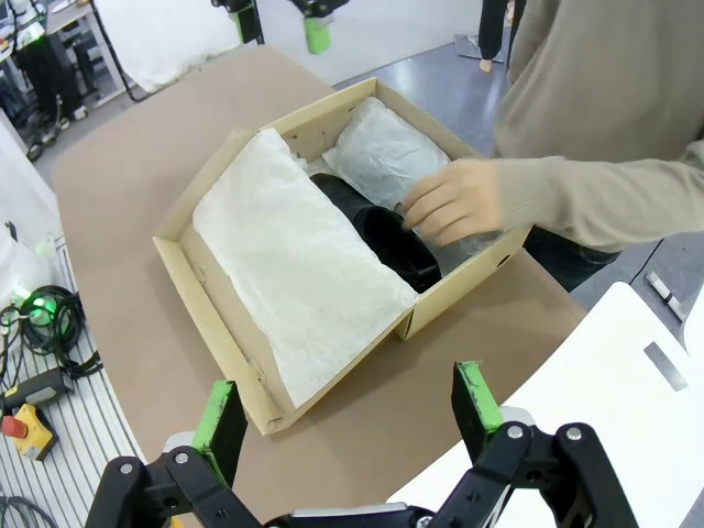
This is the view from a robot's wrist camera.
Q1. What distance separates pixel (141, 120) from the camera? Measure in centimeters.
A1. approximately 74.6 cm

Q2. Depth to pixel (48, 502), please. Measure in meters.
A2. approximately 0.483 m

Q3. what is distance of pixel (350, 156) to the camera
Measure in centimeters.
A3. approximately 56.9 cm

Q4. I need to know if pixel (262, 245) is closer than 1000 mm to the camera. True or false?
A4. true

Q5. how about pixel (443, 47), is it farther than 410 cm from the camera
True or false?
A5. false

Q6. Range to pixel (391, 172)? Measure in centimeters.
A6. approximately 52.4 cm

